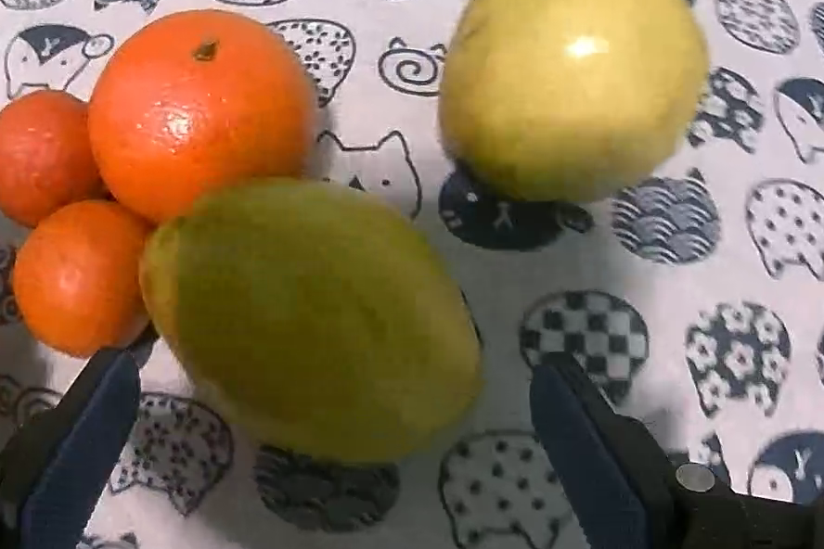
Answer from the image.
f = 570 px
The real-world width of the yellow-green fruit located at [307, 309] is close to 5.9 cm.
Along the camera's viewing axis, the tangerine located at [204, 103] is 13.7 cm out.
Of the yellow-green fruit located at [307, 309] and the cat-print cloth located at [817, 300], the more distant from the viewpoint is the cat-print cloth.
